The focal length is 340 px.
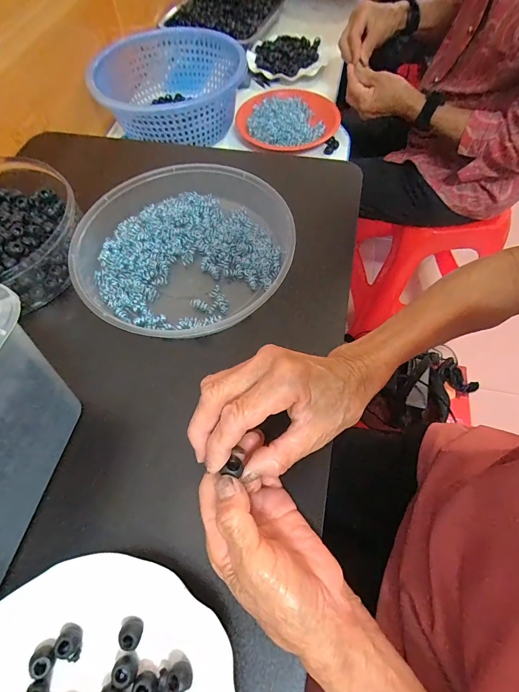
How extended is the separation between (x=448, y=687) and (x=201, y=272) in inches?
16.47

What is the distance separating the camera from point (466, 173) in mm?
620

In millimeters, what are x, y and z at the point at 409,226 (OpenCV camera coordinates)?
(360, -286, 804)

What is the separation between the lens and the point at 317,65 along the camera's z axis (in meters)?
0.775

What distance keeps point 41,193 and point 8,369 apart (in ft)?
1.007

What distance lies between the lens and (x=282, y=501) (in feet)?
0.822

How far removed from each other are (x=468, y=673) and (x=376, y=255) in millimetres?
1325

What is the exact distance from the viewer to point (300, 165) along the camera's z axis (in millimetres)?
471

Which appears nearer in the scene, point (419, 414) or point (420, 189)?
point (420, 189)

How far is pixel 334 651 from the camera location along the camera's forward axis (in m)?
0.194

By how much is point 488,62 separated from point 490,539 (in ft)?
2.355

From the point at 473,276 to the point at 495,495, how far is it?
19.1 centimetres

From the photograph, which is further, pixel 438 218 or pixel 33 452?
pixel 438 218

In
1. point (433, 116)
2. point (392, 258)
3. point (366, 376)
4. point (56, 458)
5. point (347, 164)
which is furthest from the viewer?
point (392, 258)

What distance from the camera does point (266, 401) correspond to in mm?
209

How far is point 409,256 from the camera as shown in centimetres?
87.6

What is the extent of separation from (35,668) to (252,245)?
15.01 inches

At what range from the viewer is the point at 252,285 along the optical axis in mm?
360

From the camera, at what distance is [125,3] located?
69.1cm

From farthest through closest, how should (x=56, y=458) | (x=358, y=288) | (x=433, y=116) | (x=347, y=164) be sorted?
(x=358, y=288)
(x=433, y=116)
(x=347, y=164)
(x=56, y=458)

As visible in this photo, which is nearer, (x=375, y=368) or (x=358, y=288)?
(x=375, y=368)

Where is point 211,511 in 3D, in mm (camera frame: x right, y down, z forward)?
(-32, 110, 224)

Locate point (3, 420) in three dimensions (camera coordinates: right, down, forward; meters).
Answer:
(-0.162, 0.047, 0.212)
